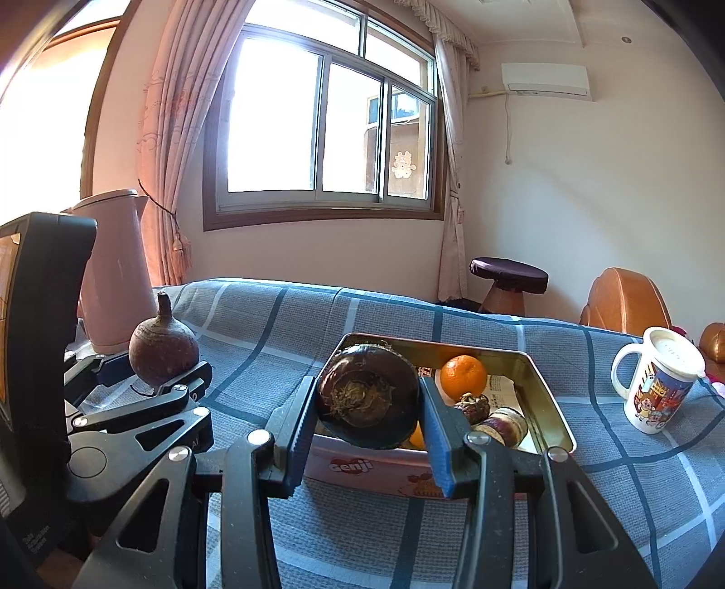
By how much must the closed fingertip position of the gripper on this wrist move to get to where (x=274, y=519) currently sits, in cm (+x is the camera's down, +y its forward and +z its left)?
(9.7, 0.7, 6.0)

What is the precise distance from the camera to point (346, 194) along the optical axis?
60.20 inches

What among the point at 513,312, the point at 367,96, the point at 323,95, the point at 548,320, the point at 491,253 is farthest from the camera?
the point at 491,253

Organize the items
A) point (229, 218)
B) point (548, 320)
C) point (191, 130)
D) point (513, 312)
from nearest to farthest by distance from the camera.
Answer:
point (548, 320)
point (191, 130)
point (229, 218)
point (513, 312)

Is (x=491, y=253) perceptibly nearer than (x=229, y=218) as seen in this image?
No

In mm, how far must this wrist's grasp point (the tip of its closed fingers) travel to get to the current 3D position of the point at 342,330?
209

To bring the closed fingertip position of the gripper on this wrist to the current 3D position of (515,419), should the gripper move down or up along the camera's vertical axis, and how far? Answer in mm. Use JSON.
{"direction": "down", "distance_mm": 47}

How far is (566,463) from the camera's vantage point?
0.058 m

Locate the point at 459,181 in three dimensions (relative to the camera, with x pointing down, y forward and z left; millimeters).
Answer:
(-1128, 2128, -816)

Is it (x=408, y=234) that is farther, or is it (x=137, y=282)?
(x=408, y=234)

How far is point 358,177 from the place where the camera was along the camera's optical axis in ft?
5.297

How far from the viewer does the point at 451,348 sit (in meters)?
0.280

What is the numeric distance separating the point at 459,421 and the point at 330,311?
0.277 metres

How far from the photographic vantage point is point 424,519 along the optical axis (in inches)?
5.65

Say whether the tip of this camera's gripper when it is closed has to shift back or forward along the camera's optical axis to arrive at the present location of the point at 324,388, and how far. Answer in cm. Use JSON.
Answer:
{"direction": "back", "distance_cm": 2.1}

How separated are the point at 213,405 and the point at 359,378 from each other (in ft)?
0.674

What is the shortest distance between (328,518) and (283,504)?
0.032m

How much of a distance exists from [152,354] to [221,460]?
4.15 inches

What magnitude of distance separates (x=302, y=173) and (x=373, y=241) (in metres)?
0.619

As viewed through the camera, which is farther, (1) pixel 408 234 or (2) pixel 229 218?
(1) pixel 408 234

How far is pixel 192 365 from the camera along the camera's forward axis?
15.0cm

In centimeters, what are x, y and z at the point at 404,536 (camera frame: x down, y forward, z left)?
(14.1, 13.2, -2.5)

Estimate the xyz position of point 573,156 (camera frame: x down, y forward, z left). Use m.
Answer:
(-1.270, 1.523, -1.697)

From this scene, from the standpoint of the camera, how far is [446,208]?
7.159 ft

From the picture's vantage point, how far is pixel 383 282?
188.8 cm

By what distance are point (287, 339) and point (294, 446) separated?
0.893ft

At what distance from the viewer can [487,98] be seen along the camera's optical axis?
5.944 ft
